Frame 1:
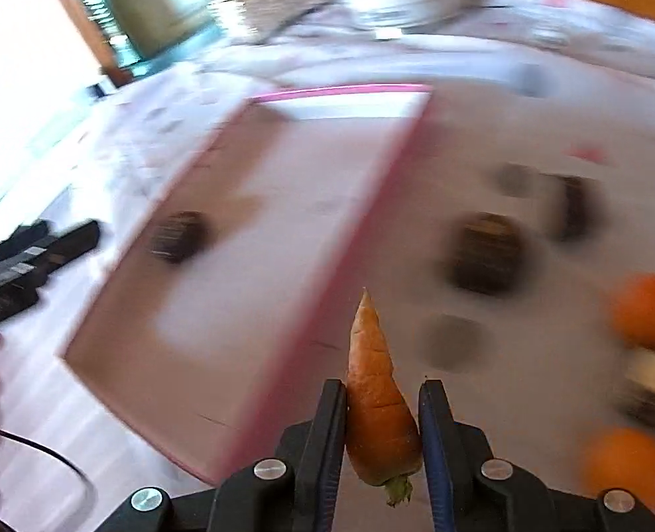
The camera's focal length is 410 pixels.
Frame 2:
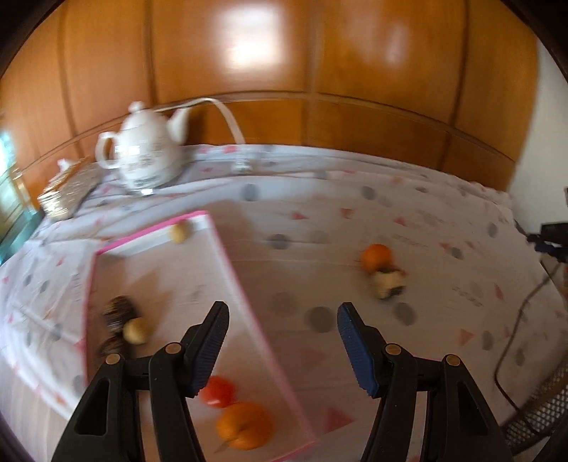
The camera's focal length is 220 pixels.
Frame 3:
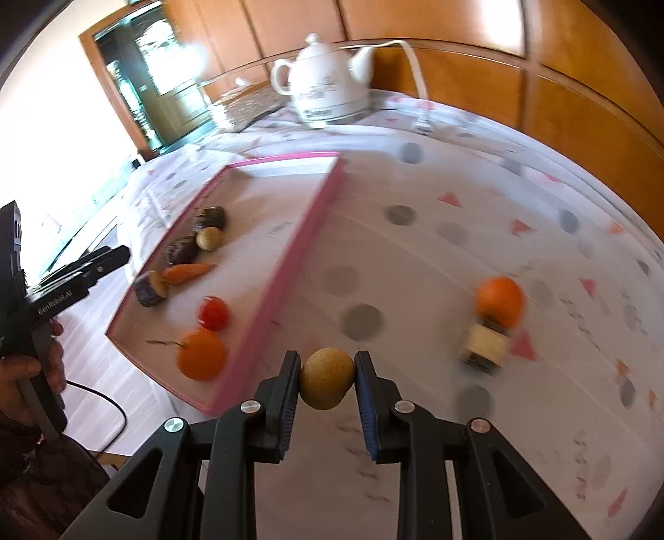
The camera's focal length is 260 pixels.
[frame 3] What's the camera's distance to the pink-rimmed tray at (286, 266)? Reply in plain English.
The pink-rimmed tray at (286, 266) appears at a camera distance of 8in.
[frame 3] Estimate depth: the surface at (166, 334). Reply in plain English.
In camera coordinates, the surface at (166, 334) has a depth of 8in.
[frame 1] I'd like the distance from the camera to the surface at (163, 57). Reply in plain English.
By my estimate, the surface at (163, 57) is 132in from the camera.
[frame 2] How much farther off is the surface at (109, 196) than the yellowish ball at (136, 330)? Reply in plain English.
Compared with the yellowish ball at (136, 330), the surface at (109, 196) is farther from the lens by 9in.
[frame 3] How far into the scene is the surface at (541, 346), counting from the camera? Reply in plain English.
The camera is separated from the surface at (541, 346) by 6in.
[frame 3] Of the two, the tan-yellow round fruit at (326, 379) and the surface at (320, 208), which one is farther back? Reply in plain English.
Of the tan-yellow round fruit at (326, 379) and the surface at (320, 208), the one with the larger depth is the surface at (320, 208).
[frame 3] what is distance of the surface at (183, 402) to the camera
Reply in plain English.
The depth of the surface at (183, 402) is 7in.
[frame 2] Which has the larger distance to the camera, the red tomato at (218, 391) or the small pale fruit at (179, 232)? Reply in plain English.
For the red tomato at (218, 391) versus the small pale fruit at (179, 232), the deeper object is the small pale fruit.
